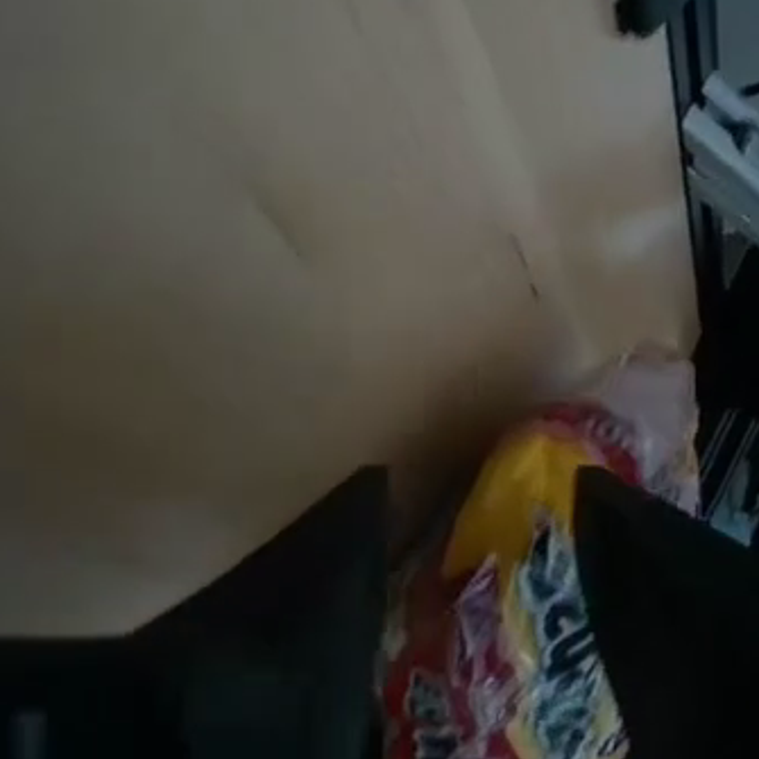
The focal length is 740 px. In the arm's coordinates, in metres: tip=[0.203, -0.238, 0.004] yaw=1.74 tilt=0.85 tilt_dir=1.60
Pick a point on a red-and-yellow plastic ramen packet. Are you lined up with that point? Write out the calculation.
Red-and-yellow plastic ramen packet: at (526, 597)
Where the gripper would land if lowered vertically: (362, 438)
Gap right in the image ≈ 0.004 m
Gap up in the image ≈ -0.019 m
Image right, in the arm's axes = (cos(yaw), sin(yaw)) = (cos(1.74), sin(1.74)) = (-0.168, 0.986)
Image up, in the arm's axes = (-sin(yaw), cos(yaw)) = (-0.986, -0.168)
Move = gap right × image right + gap up × image up = 0.004 × (-0.168, 0.986) + (-0.019) × (-0.986, -0.168) = (0.018, 0.007) m
New position = tip + move = (0.203, -0.238) + (0.018, 0.007) = (0.221, -0.231) m
Length of the move = √(0.018² + 0.007²) = 0.019 m
Lined up (within 0.02 m)? 0.019 < 0.02, so yes
